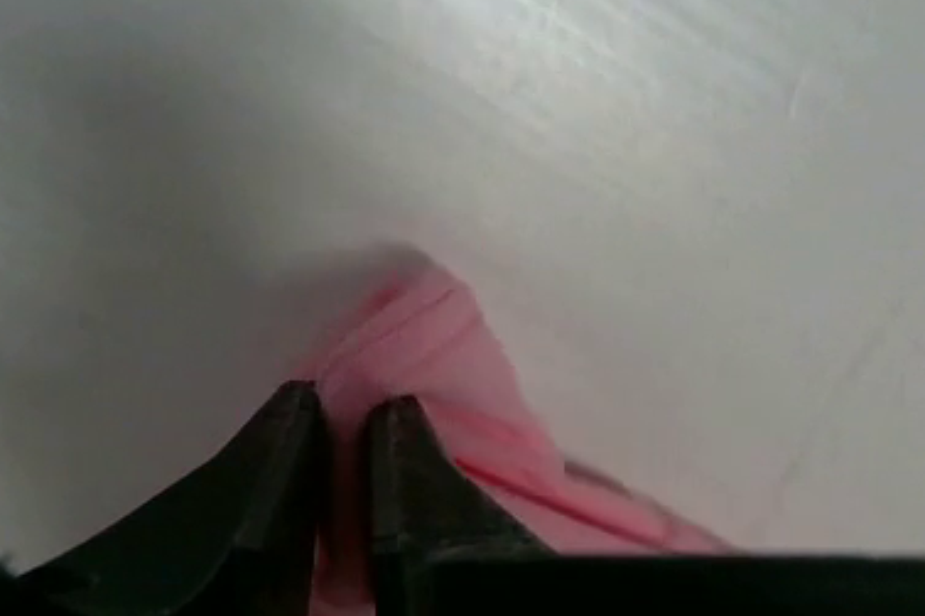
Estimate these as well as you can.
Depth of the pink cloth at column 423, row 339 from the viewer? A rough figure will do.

The camera is 16 cm from the pink cloth.

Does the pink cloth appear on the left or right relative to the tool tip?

Looks like right.

